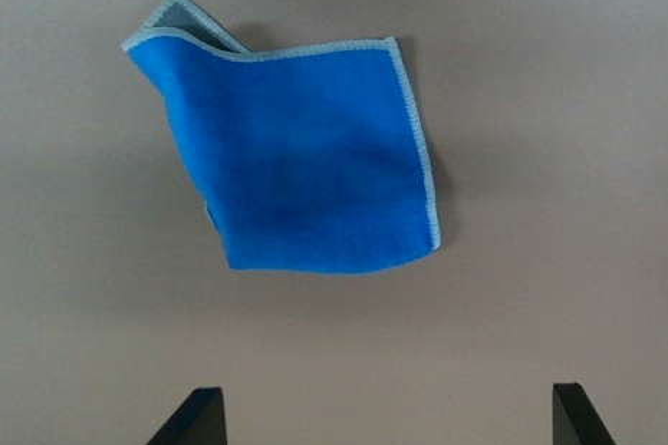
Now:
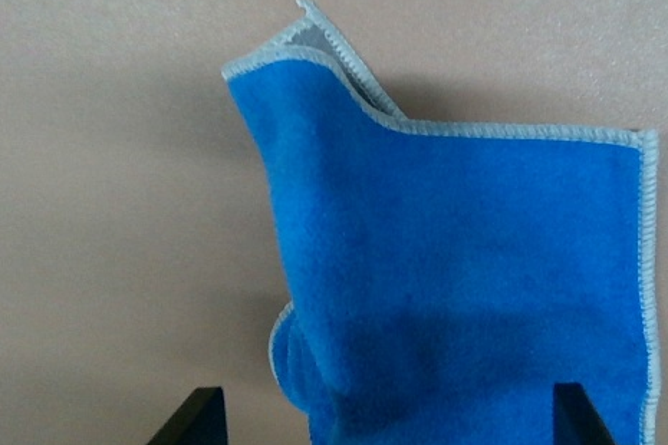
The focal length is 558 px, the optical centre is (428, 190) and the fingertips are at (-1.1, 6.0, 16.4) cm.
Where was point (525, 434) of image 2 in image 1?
[350, 229]
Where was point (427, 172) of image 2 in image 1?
[266, 85]
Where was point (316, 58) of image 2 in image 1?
[171, 33]
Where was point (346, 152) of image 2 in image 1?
[200, 86]
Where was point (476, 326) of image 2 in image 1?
[304, 172]
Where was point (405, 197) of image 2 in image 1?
[254, 103]
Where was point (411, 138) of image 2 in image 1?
[253, 64]
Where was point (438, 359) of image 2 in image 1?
[282, 193]
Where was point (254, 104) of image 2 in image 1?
[145, 64]
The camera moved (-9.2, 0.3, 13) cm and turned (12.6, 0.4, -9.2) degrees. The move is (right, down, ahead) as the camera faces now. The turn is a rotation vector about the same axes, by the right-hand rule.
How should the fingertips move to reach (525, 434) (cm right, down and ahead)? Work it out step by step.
In image 1: (350, 229)
Lens distortion: small
With the camera's turn undone = (350, 229) rotated by (-12.6, -0.4, 9.2) degrees = (327, 342)
Disparity in x = 327 − 525 = -198 px
Pixels from centre = 327 − 428 = -101 px
Depth = (focal length × move right − pixels from centre × move ahead) ÷ disparity = (558 × (-9.2) − (-101) × 13) ÷ (-198) = (-5133.6 − (-1313)) ÷ (-198) = -3820.6 ÷ (-198) = 19.3 cm
Right of the camera = (x − centre x) × depth ÷ focal length = (525 − 428) × 19.3 ÷ 558 = 3.4 cm
Down from the camera = (y − centre y) × depth ÷ focal length = (434 − 190) × 19.3 ÷ 558 = 8.4 cm
From the fingertips = (right, down, depth) − fingertips = (3.4, 8.4, 19.3) − (-1.1, 6.0, 16.4) = (4.5, 2.4, 2.9) cm
Would closing now pinch that exact spot? no
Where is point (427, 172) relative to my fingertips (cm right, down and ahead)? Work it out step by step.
In image 1: (266, 85)
Lens distortion: small
With the camera's turn undone = (266, 85) rotated by (-12.6, -0.4, 9.2) degrees = (274, 184)
Disparity in x = 274 − 427 = -153 px
Pixels from centre = 274 − 428 = -154 px
Depth = (focal length × move right − pixels from centre × move ahead) ÷ disparity = (558 × (-9.2) − (-154) × 13) ÷ (-153) = (-5133.6 − (-2002)) ÷ (-153) = -3131.6 ÷ (-153) = 20.5 cm
Right of the camera = (x − centre x) × depth ÷ focal length = (427 − 428) × 20.5 ÷ 558 = 0.0 cm
Down from the camera = (y − centre y) × depth ÷ focal length = (172 − 190) × 20.5 ÷ 558 = -0.7 cm
From the fingertips = (right, down, depth) − fingertips = (0.0, -0.7, 20.5) − (-1.1, 6.0, 16.4) = (1.1, -6.7, 4.1) cm
Would closing now pinch that exact spot? no
